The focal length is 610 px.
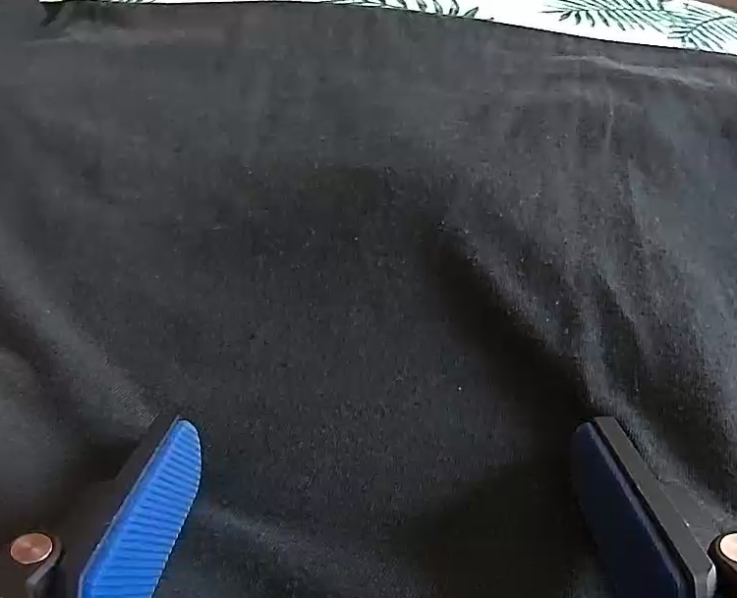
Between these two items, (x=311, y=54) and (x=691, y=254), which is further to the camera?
(x=311, y=54)

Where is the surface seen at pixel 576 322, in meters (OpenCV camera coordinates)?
(0.048, 0.006, 0.135)

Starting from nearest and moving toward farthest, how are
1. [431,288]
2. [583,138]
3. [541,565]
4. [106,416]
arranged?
[541,565] → [106,416] → [431,288] → [583,138]

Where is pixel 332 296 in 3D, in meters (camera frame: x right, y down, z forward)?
(-0.009, -0.001, 0.146)

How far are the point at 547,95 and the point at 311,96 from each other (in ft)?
0.27

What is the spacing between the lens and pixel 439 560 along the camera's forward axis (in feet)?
0.35

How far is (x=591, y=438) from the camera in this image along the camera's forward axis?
0.10m

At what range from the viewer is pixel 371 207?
0.16 meters

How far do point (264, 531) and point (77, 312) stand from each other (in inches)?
2.99

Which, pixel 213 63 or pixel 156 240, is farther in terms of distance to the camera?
pixel 213 63

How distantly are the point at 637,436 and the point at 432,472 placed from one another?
0.04m

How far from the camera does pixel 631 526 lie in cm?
8.5

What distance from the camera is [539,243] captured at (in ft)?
0.49

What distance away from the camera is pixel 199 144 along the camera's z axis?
0.599 feet

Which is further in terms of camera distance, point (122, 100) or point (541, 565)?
point (122, 100)

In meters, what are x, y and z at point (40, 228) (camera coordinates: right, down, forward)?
(-0.098, -0.020, 0.163)

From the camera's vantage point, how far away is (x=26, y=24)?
26.8 cm

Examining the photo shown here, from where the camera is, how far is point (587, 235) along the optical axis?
0.498 feet

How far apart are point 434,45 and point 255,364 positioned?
15.1cm

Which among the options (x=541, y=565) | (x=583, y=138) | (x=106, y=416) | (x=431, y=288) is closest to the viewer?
(x=541, y=565)

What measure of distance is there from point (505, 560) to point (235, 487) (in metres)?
0.05

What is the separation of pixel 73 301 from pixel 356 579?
10.0cm

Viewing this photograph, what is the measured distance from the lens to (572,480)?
0.11 m
